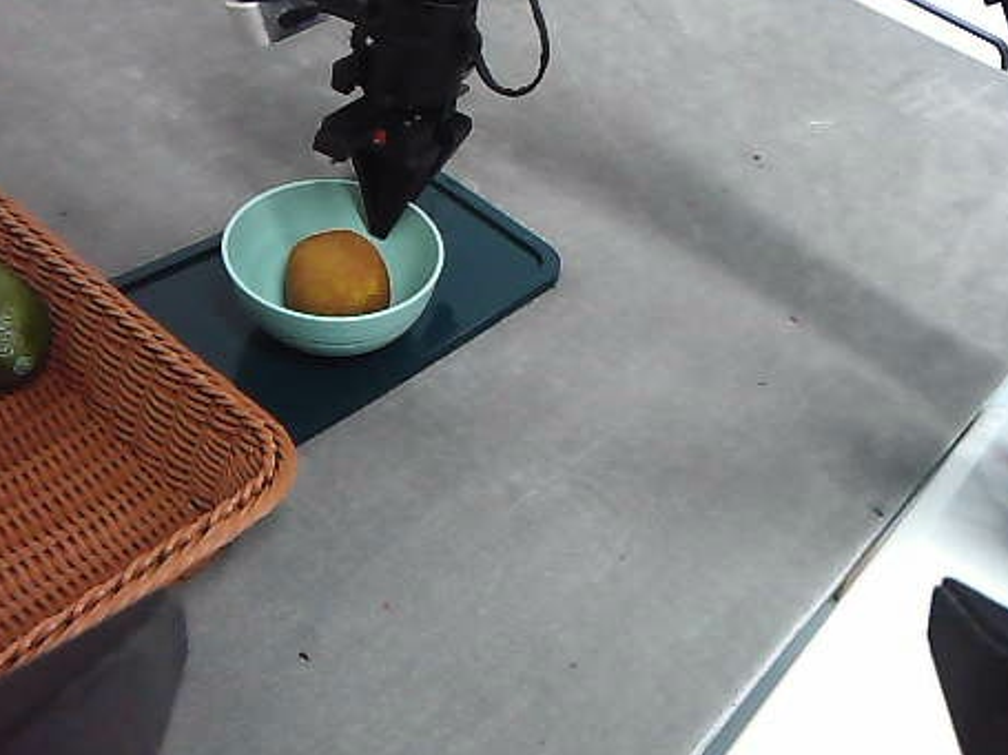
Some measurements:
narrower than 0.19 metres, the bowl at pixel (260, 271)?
Yes.

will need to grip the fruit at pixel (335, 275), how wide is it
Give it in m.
Roughly 0.057 metres.

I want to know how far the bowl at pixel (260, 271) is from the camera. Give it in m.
Roughly 0.593 metres.

